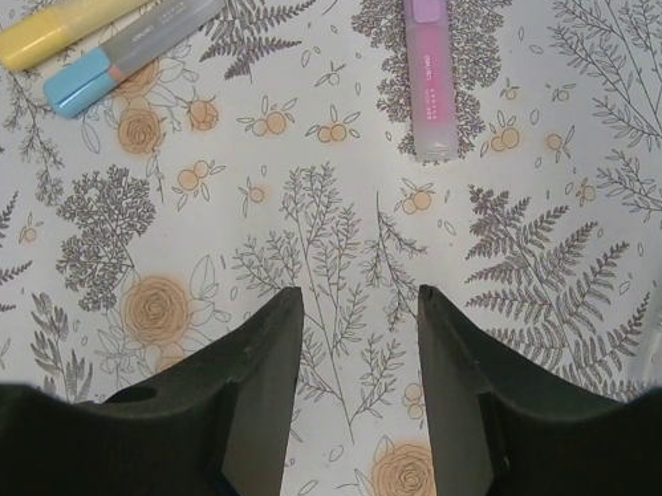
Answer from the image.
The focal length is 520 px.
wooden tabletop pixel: can't see any wooden tabletop
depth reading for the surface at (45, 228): 0.319 m
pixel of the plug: plug not visible
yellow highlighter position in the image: (85, 8)
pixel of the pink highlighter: (425, 55)
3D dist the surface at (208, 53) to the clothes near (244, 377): not in this picture
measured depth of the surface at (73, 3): 0.304 m
